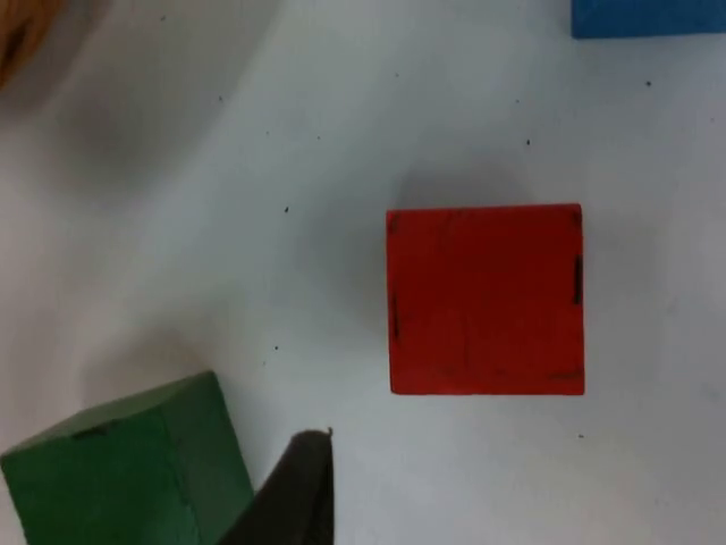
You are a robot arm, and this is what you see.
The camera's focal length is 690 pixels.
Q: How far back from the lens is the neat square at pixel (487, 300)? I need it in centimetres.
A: 17.8 cm
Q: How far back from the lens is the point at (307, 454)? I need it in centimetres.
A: 10.7 cm
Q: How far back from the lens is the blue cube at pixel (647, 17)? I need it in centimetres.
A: 19.7 cm
